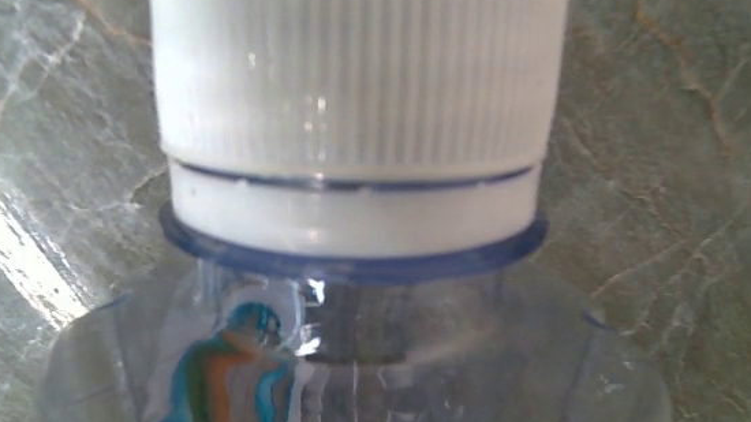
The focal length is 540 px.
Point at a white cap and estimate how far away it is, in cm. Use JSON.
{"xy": [357, 97], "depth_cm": 7.2}
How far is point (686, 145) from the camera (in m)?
0.091
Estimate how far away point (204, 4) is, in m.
0.068
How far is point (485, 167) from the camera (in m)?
0.081
